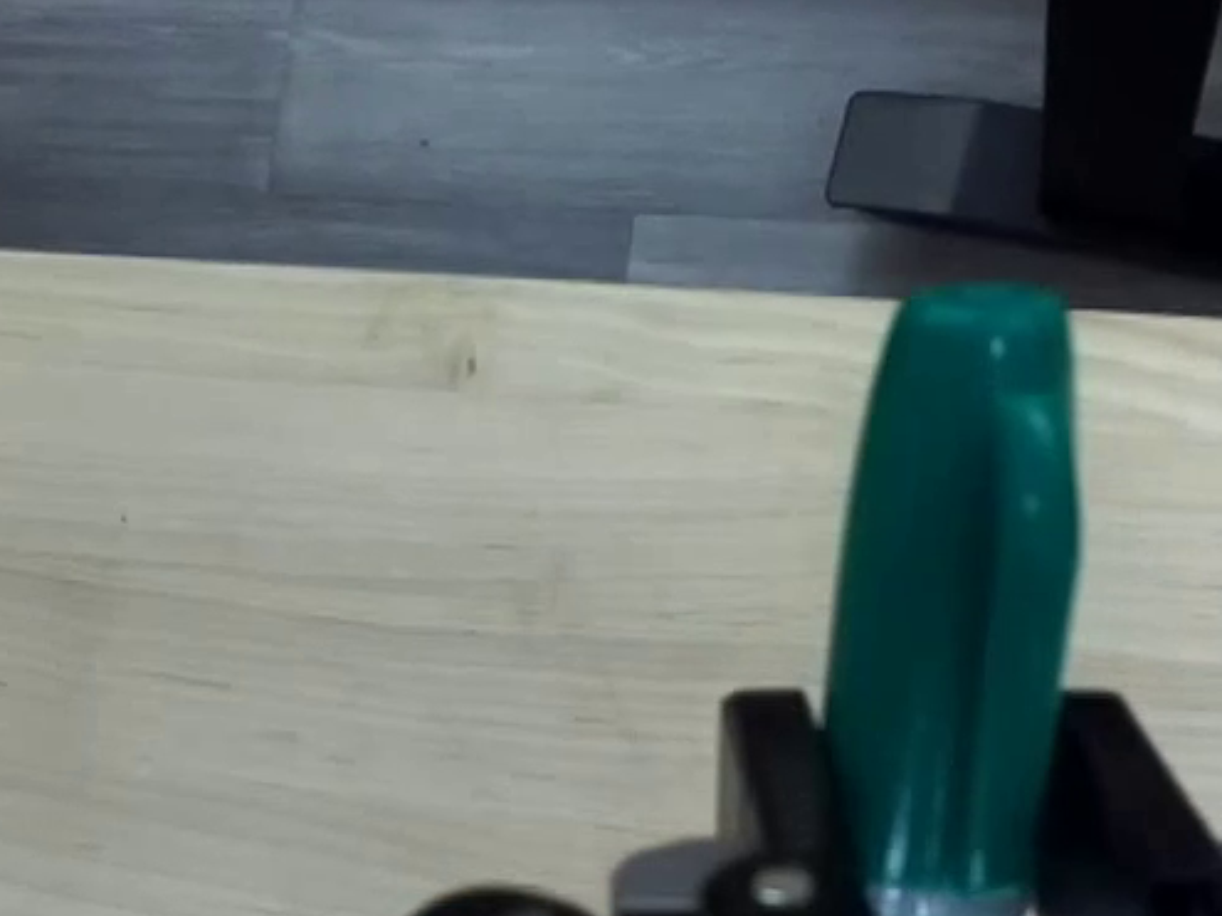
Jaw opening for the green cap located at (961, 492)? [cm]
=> The green cap located at (961, 492) measures 2.0cm across.
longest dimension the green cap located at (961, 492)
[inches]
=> Judging from the image, the green cap located at (961, 492) is about 2.1in long.
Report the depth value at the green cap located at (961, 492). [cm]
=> The estimated depth of the green cap located at (961, 492) from the camera is 15.0cm.
